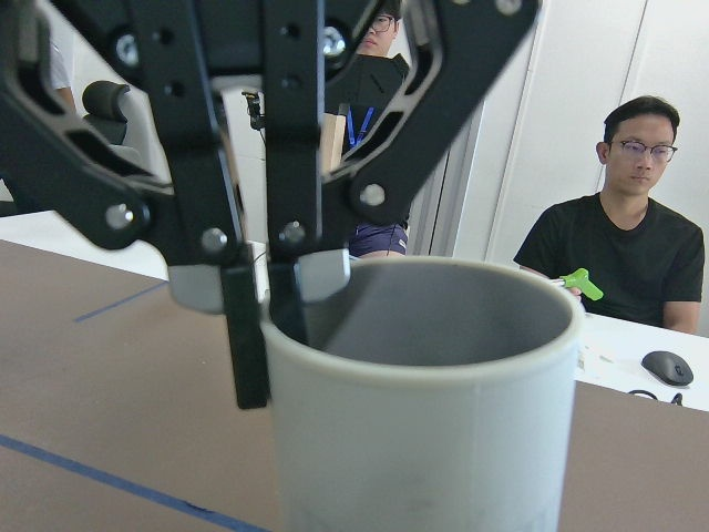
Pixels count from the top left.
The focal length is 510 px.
Input: hey which is further back, point column 24, row 153 or point column 101, row 476
Return JSON.
Output: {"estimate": "point column 101, row 476"}
Input: Checking: how far is point column 626, row 286 from my camera right now in cm? Return JSON.
Output: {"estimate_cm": 145.2}
Input: Is point column 162, row 354 at a shallower depth than point column 165, row 28? Return JSON.
Output: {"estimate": false}
Input: From where this photo was taken, how far away is point column 198, row 359 in cm? Return JSON.
Output: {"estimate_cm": 58.4}
Input: How far is point column 626, row 286 away from point column 165, row 28 in cm? Return JSON.
Output: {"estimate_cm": 158.1}
Input: From the viewpoint of this shot, is point column 334, row 242 under 30 centimeters away? Return JSON.
Output: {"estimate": true}
